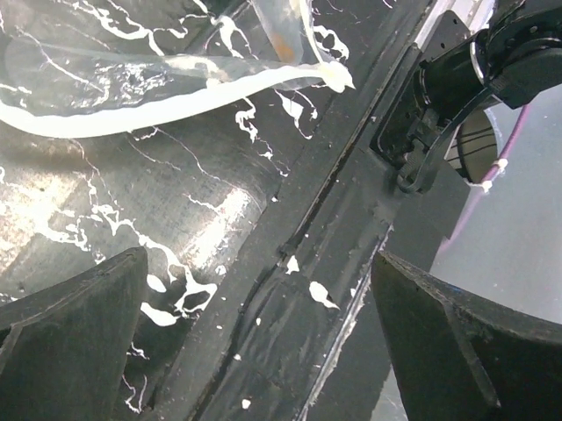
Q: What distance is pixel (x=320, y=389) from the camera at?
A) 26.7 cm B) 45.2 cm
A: A
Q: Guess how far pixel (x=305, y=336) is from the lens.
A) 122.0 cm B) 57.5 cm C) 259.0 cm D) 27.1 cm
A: D
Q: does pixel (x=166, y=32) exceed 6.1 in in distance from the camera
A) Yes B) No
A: A
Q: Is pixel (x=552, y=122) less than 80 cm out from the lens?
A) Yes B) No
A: A
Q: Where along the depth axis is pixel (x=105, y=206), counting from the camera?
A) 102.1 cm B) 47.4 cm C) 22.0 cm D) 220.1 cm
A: C
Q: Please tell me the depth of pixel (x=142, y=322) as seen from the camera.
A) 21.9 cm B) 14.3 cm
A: A
